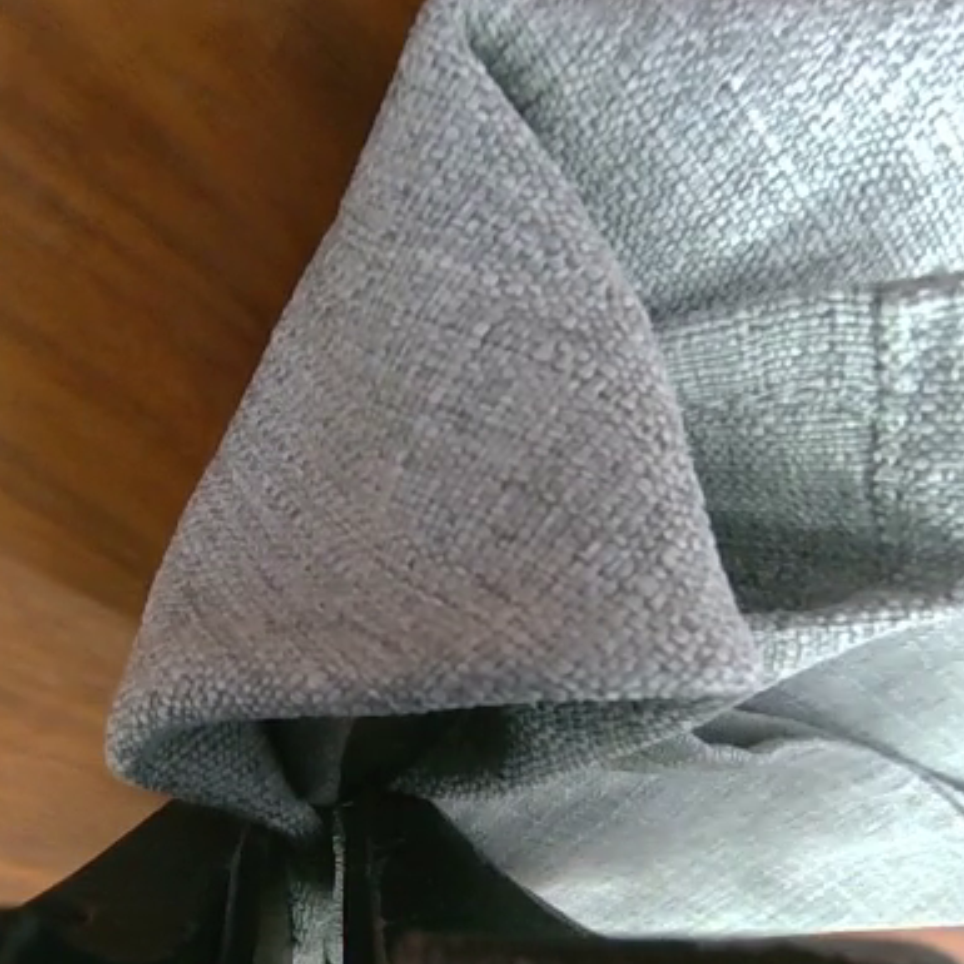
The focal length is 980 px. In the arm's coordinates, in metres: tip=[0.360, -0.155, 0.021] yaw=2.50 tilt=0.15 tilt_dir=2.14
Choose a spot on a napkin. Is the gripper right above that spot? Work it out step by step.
Napkin: pixel (514, 451)
Going straight down, the gripper lands at: (320, 681)
Error right in the picture ≈ 0.015 m
Error up in the picture ≈ 0.076 m
Picture right, in the arm's axes = (cos(yaw), sin(yaw)) = (cos(2.50), sin(2.50)) = (-0.801, 0.598)
Picture up, in the arm's axes = (-sin(yaw), cos(yaw)) = (-0.598, -0.801)
Move = error right × picture right + error up × picture up = 0.015 × (-0.801, 0.598) + 0.076 × (-0.598, -0.801) = (-0.057, -0.052) m
Goal = tip + move = (0.360, -0.155) + (-0.057, -0.052) = (0.303, -0.207) m
Length of the move = √((-0.057)² + (-0.052)²) = 0.077 m
Lined up (within 0.02 m)? 0.077 ≥ 0.02, so no
